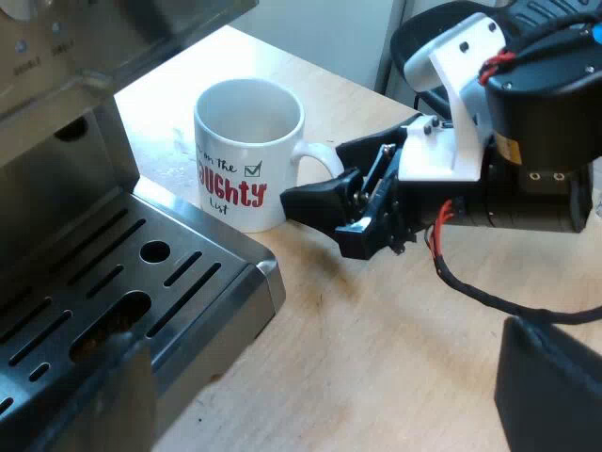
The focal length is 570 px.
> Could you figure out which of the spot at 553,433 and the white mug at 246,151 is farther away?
The white mug at 246,151.
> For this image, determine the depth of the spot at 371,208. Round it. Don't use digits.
Thirty-five centimetres.
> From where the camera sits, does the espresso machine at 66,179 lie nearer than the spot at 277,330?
Yep.
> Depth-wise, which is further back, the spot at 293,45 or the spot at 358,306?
The spot at 293,45.
